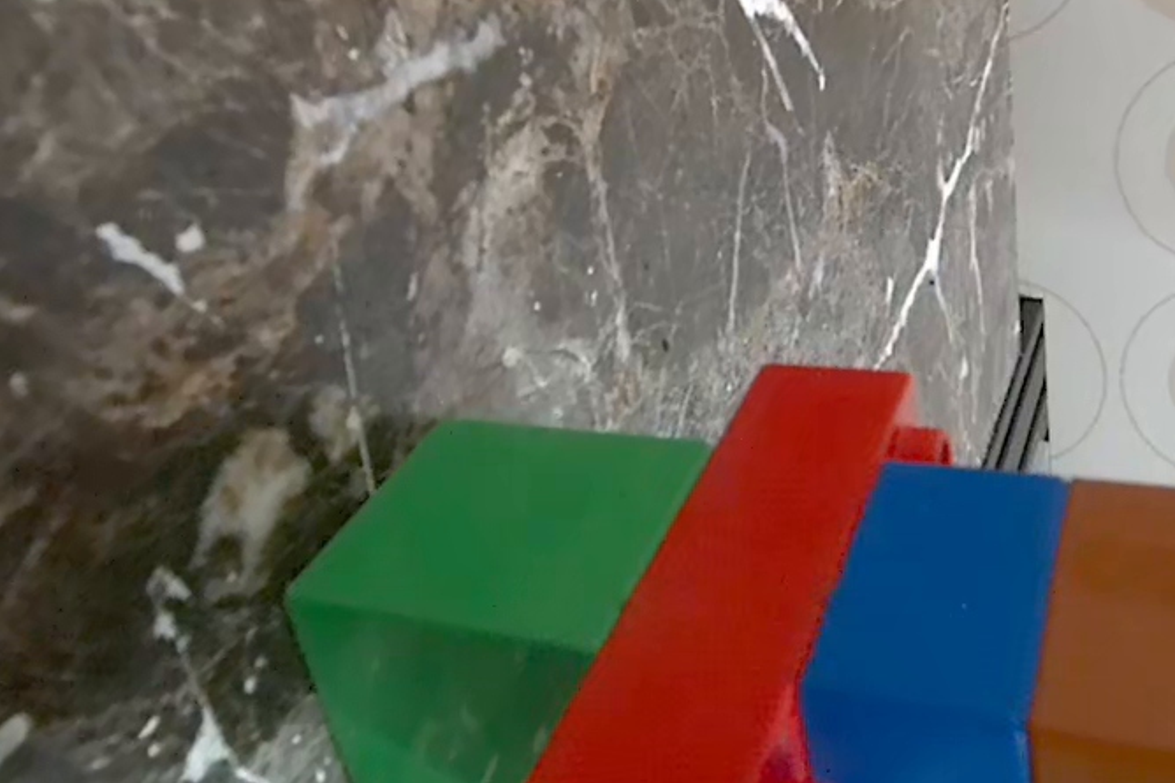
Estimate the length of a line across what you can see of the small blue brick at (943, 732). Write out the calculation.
Physical size ≈ 1.9 cm
Endpoints: (804, 726), (1026, 736)
Size in pixels = √((1026 − 804)² + (736 − 726)²) = 222 px
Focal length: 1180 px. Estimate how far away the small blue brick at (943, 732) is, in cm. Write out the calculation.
Distance = focal length × physical size ÷ size in pixels = 1180 × 1.9 ÷ 222 = 10.1 cm
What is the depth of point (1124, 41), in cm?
58.2
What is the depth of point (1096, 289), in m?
0.626
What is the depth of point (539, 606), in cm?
12.0
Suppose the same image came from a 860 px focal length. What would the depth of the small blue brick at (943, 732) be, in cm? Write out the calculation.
Distance = focal length × physical size ÷ size in pixels = 860 × 1.9 ÷ 222 = 7.4 cm
